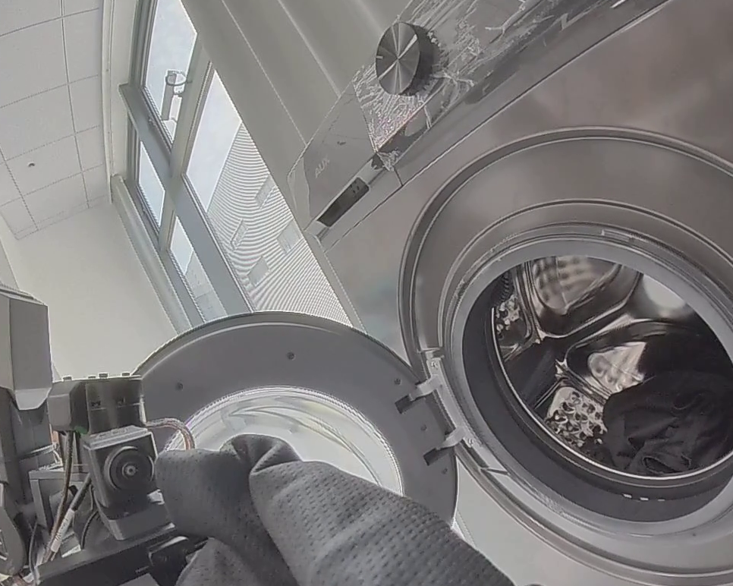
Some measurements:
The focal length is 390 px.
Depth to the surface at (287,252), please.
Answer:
I'd estimate 1996mm.
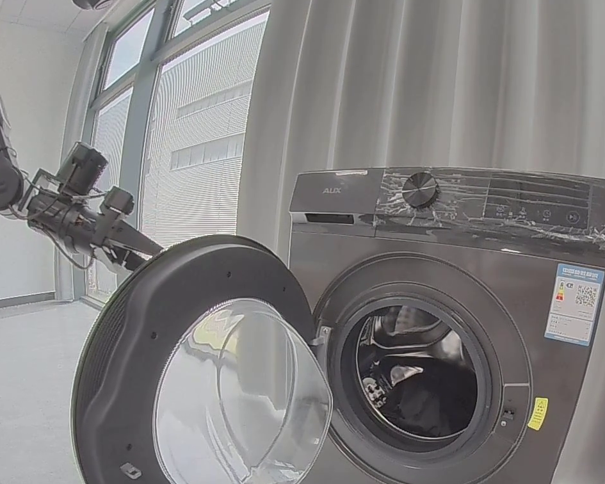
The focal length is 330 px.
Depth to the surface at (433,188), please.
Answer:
I'd estimate 493mm.
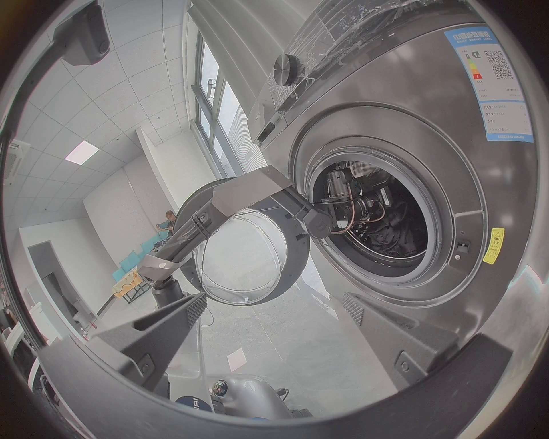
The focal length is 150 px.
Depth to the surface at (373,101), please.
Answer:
I'd estimate 130mm.
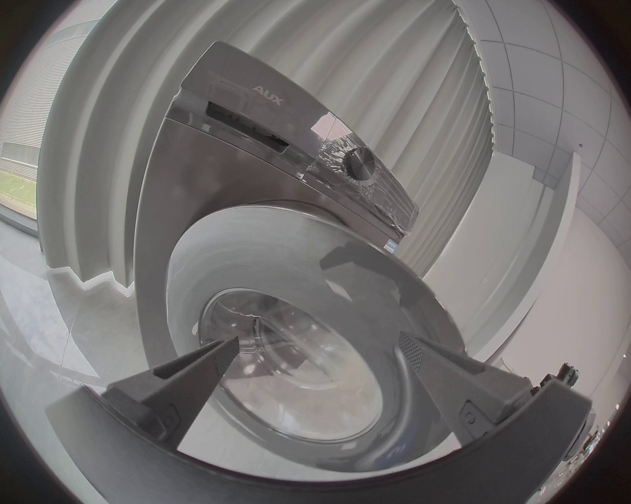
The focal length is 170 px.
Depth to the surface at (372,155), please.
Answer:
I'd estimate 298mm.
